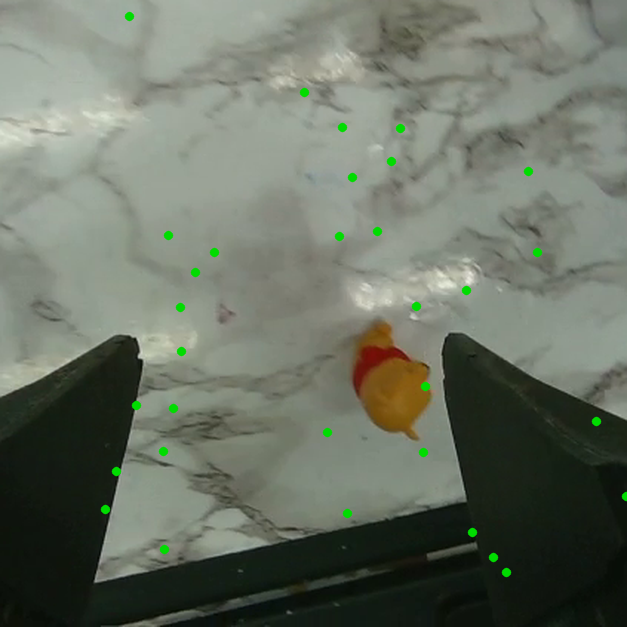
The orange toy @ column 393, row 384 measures 0.026 m across.
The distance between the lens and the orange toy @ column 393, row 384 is 0.205 m.
